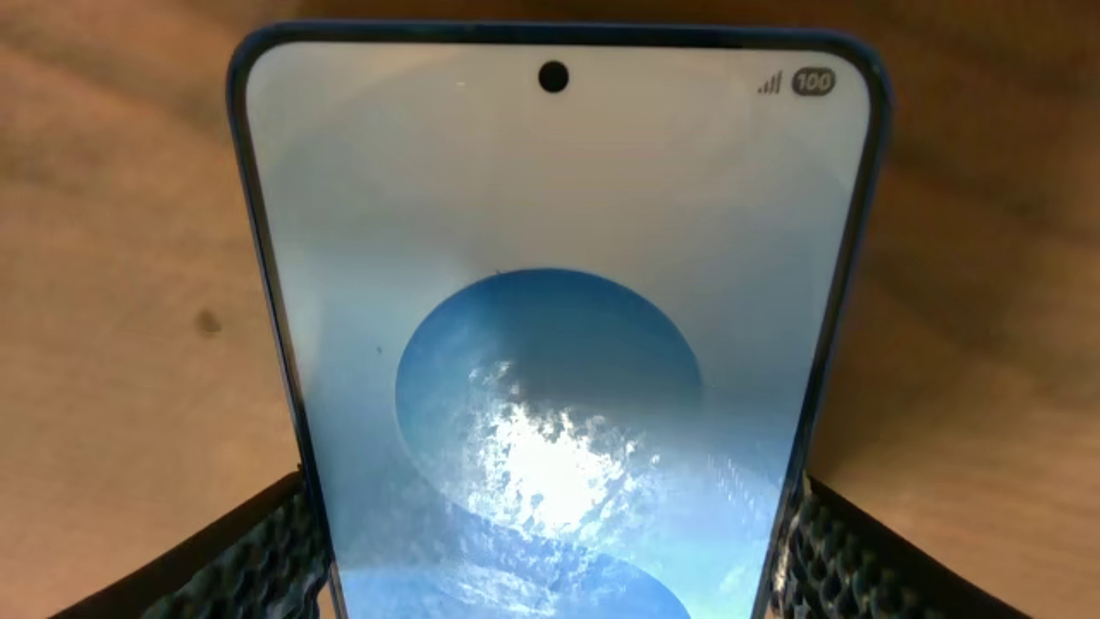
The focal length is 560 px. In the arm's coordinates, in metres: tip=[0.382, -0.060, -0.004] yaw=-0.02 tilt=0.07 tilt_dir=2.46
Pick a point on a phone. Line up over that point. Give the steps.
Phone: pixel (559, 198)
Spot straight below the gripper: (549, 507)
Gap right in the image ≈ 0.001 m
Gap up in the image ≈ 0.055 m
Image right, in the arm's axes = (cos(yaw), sin(yaw)) = (cos(-0.02), sin(-0.02)) = (1.000, -0.020)
Image up, in the arm's axes = (-sin(yaw), cos(yaw)) = (0.020, 1.000)
Move = gap right · image right + gap up · image up = 0.001 · (1.000, -0.020) + 0.055 · (0.020, 1.000) = (0.002, 0.055) m
Target = tip + move = (0.382, -0.060) + (0.002, 0.055) = (0.384, -0.005) m
Distance to move = √(0.002² + 0.055²) = 0.055 m
Already lined up (within 0.02 m)? 0.055 ≥ 0.02, so no
